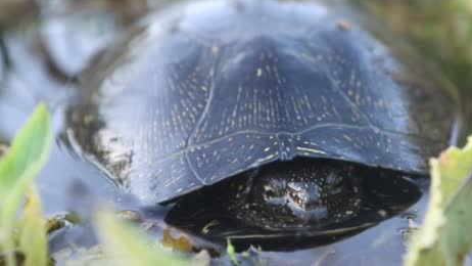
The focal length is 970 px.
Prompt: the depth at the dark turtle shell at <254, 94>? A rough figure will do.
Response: 30 centimeters.

